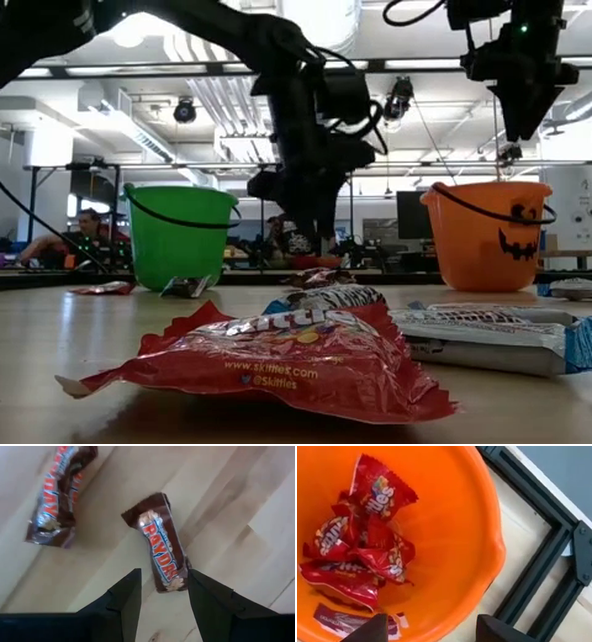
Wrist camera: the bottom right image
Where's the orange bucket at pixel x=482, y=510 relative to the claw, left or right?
For the orange bucket at pixel x=482, y=510, it's right.
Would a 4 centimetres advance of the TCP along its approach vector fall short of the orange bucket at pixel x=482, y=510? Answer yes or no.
yes
